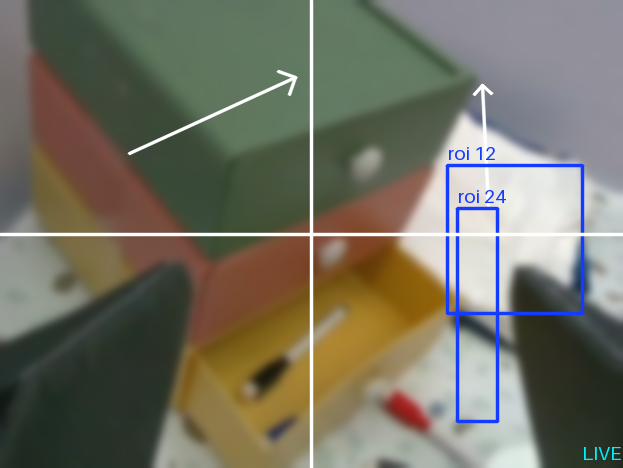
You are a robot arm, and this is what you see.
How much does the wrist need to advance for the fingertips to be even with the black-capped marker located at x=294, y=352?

about 12.7cm

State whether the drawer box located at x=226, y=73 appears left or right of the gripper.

left

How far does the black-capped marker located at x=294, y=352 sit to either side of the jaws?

left by 5.4cm

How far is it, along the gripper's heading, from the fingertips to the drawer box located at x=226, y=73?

about 16.9cm

